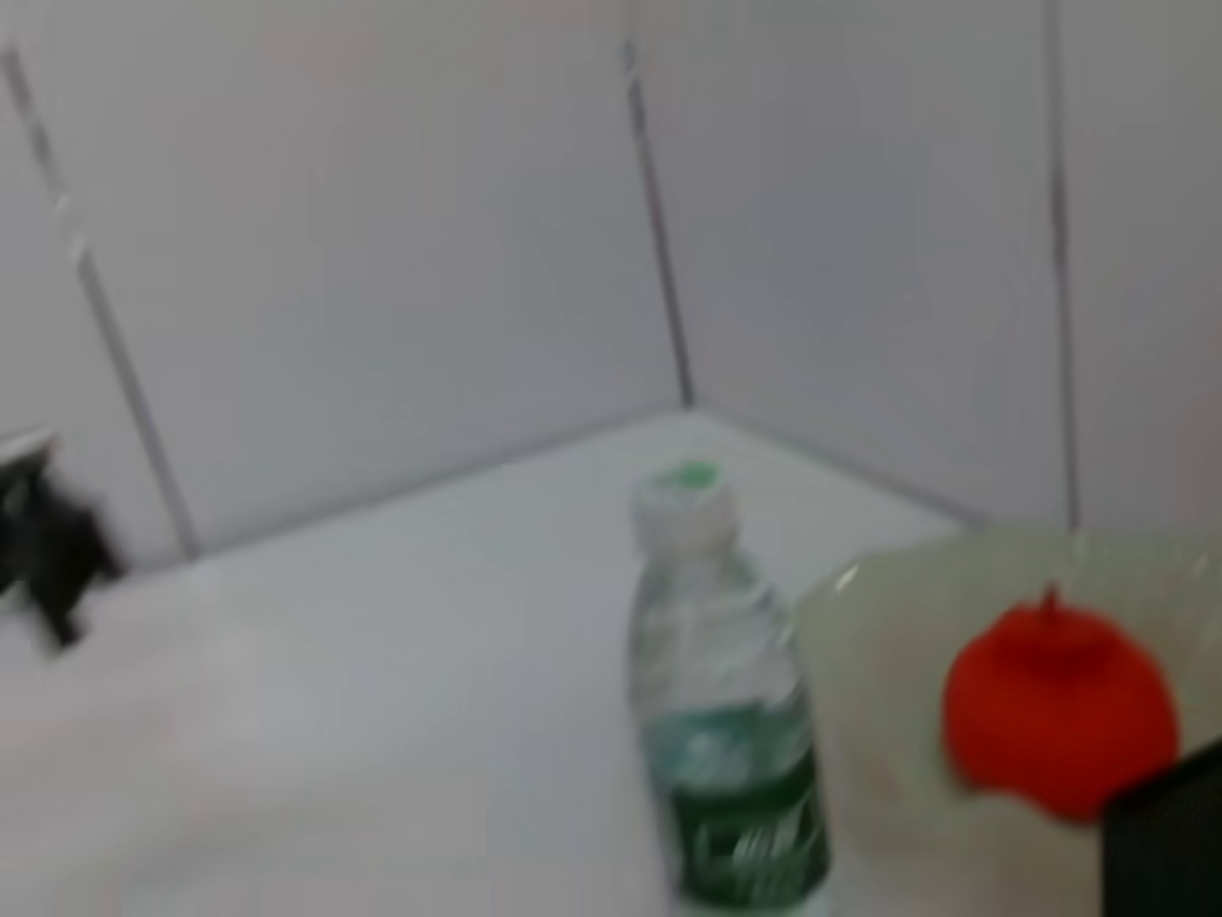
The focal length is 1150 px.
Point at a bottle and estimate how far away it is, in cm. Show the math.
Pixel: (715, 677)
Opposite edges: (635, 712), (799, 676)
Apparent span = √((799 − 635)² + (712 − 676)²) = 168 px
Physical span ≈ 5.4 cm
Distance = focal length × physical span / apparent span = 1150 × 5.4 / 168 = 37.0 cm
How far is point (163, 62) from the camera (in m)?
0.732
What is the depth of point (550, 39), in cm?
82.4
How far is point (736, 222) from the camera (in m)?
0.796
